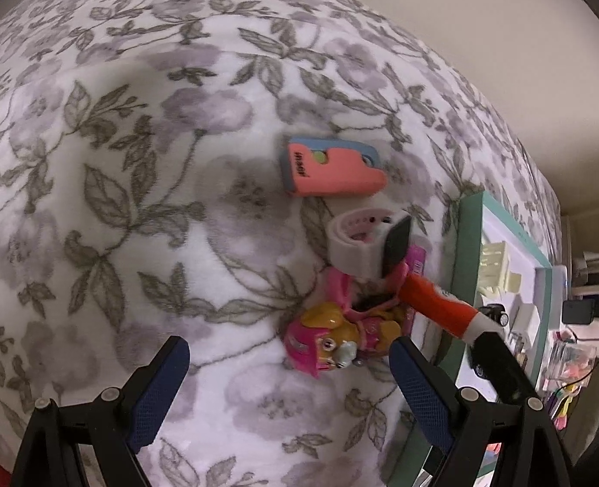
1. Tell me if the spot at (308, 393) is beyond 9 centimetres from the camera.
yes
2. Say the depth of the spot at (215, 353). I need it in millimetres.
about 142 millimetres
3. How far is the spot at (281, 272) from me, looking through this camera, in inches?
about 6.4 inches
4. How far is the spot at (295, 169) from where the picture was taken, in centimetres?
about 15.6 centimetres
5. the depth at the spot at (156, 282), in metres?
about 0.138 metres
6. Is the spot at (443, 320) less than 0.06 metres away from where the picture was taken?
no
